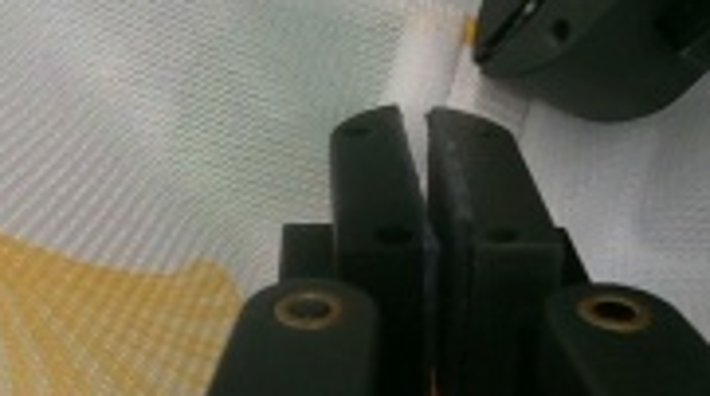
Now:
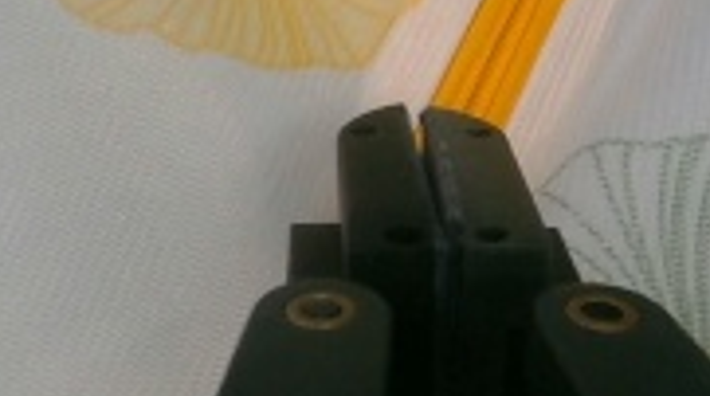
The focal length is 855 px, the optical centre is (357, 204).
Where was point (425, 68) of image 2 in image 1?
out of view
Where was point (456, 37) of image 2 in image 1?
out of view
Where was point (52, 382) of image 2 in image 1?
out of view
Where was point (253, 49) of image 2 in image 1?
out of view
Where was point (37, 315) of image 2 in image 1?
out of view
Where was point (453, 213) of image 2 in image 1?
on the gripper
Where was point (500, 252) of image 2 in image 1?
on the gripper
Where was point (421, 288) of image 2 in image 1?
on the gripper
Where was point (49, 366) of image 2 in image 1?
out of view
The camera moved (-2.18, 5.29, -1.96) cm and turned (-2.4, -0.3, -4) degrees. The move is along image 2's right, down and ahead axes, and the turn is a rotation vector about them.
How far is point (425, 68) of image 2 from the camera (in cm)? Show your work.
Same point in image 1: out of view, so can't triangulate
Depth by eye ≈ 11.6 cm
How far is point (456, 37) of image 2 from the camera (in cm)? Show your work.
Same point in image 1: out of view, so can't triangulate
Depth by eye ≈ 11.8 cm
